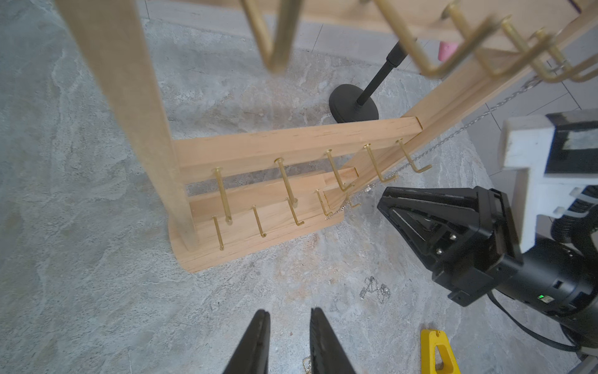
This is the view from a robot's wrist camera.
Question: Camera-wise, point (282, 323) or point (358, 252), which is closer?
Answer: Point (282, 323).

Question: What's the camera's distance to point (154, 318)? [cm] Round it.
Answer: Roughly 22 centimeters.

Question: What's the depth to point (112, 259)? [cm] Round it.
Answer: Roughly 23 centimeters.

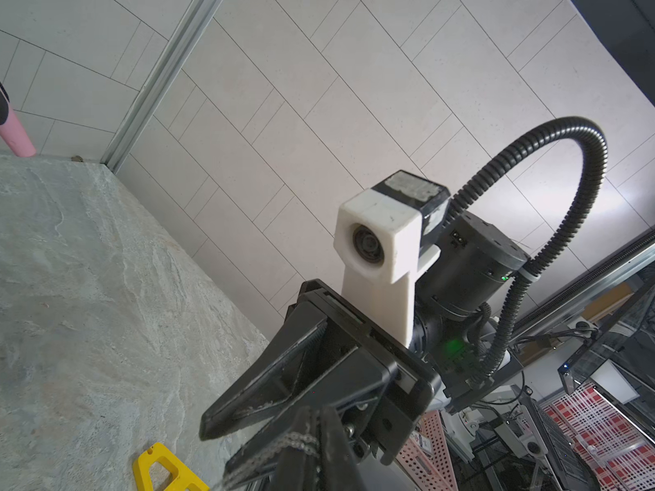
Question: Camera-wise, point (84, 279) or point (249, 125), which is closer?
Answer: Point (84, 279).

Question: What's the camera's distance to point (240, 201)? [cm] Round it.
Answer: Roughly 70 centimeters.

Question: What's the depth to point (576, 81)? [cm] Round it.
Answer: Roughly 56 centimeters.

